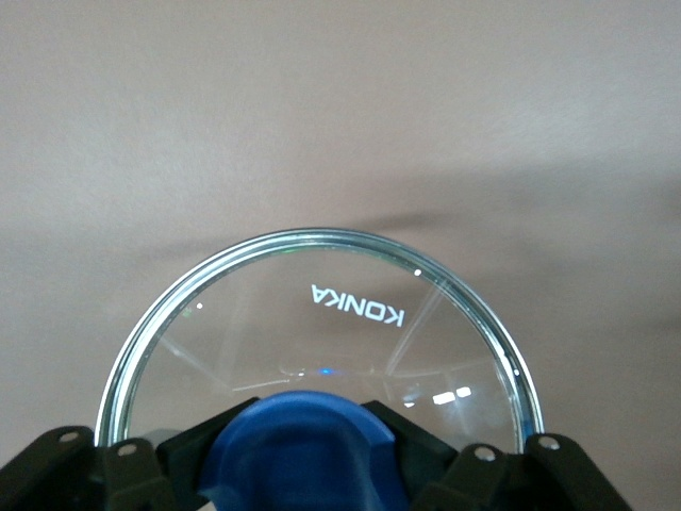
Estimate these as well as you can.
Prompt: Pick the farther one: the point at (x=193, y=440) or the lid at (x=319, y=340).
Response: The lid at (x=319, y=340).

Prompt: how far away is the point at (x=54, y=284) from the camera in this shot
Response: Approx. 0.289 m.

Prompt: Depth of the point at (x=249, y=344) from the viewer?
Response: Approx. 0.290 m.

